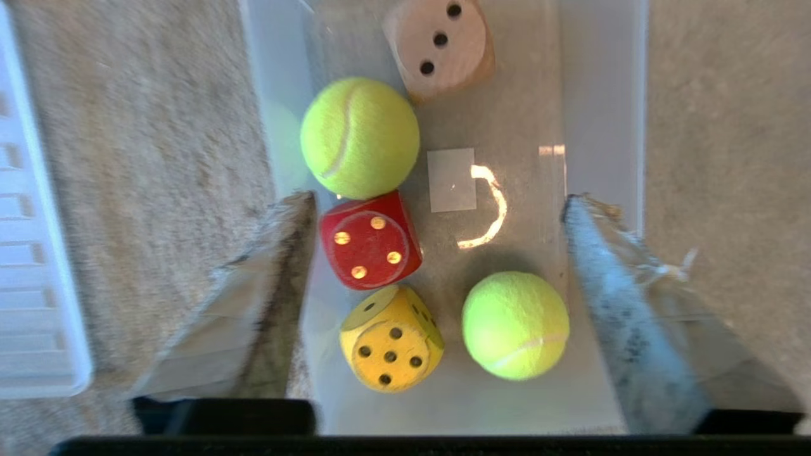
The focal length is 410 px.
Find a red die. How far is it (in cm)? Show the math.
Position in the image: (367, 230)
Opposite edges: (327, 257), (412, 228)
Apparent span = sqrt((412 - 327)**2 + (257 - 228)**2) = 90 px
Actual span ~ 5.1 cm
Depth = focal length * actual span / apparent span = 410 * 5.1 / 90 = 23.2 cm
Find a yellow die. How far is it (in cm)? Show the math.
Position in the image: (393, 344)
Opposite edges: (364, 300), (417, 382)
Apparent span = sqrt((417 - 364)**2 + (382 - 300)**2) = 98 px
Actual span ~ 6.1 cm
Depth = focal length * actual span / apparent span = 410 * 6.1 / 98 = 25.5 cm
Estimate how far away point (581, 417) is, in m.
0.32
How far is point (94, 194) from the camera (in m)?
0.29
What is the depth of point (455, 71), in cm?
22.0
